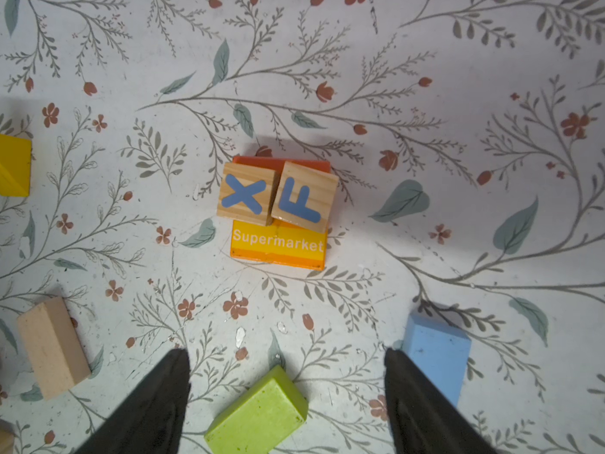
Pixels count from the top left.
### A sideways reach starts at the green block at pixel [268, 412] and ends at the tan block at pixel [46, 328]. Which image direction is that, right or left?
left

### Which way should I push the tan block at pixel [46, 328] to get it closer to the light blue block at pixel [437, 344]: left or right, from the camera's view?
right

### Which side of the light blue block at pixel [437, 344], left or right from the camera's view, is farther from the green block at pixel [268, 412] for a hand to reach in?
right

